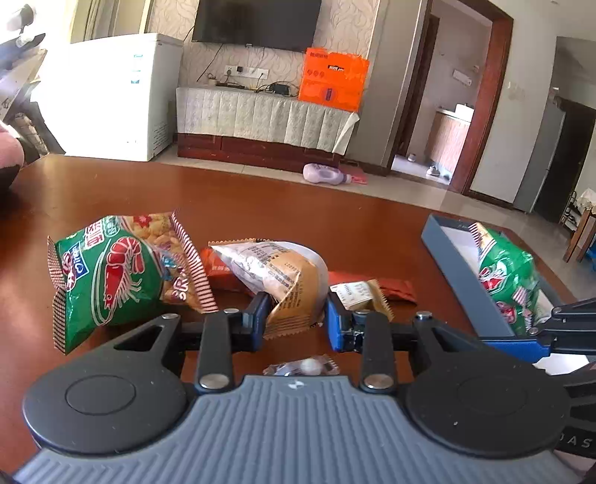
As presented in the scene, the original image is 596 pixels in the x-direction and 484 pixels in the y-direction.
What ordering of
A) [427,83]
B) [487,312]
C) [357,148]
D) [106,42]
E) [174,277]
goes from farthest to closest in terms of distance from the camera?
[427,83]
[357,148]
[106,42]
[487,312]
[174,277]

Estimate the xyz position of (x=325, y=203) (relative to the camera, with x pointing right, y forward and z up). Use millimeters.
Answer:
(45, 439, 48)

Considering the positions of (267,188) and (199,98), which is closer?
(267,188)

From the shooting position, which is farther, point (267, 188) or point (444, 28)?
point (444, 28)

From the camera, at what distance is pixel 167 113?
68.68 inches

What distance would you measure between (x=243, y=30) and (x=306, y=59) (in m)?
0.641

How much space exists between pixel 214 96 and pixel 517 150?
116.56 inches

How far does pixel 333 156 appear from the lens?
186.6 centimetres

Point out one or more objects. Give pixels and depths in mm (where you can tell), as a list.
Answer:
- green shrimp-cracker bag [111,279]: 144 mm
- brown table [260,197]: 413 mm
- white freezer [111,93]: 1293 mm
- floor [273,174]
- covered TV cabinet [260,115]: 1686 mm

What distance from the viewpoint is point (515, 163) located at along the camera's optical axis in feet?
7.339

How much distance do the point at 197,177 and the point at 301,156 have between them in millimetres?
1506

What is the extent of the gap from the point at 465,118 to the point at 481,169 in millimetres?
698

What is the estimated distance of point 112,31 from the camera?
1.468 metres

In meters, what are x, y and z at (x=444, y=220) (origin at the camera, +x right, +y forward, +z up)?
(0.229, 0.385, 0.020)

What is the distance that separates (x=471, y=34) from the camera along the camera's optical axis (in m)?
2.412

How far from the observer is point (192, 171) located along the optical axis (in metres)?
0.450

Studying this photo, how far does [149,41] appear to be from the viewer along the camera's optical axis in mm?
1158

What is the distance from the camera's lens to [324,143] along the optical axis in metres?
1.793
